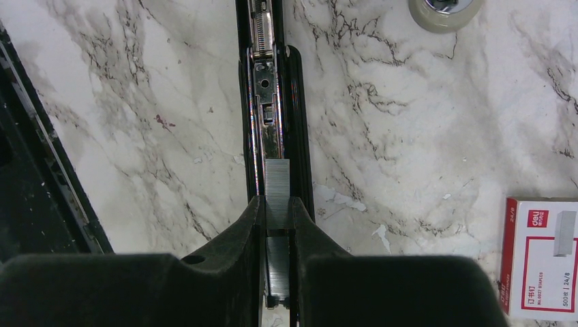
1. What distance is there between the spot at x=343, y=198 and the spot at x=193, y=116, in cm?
Around 11 cm, point to point.
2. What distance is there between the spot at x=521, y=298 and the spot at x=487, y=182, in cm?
Around 7 cm, point to point.
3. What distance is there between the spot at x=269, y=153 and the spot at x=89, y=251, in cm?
Around 17 cm, point to point.
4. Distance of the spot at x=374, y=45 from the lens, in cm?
Roughly 17 cm from the viewpoint.
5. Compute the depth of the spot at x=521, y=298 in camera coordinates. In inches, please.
Roughly 7 in.
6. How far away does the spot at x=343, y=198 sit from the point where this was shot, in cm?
Somewhere near 18 cm.
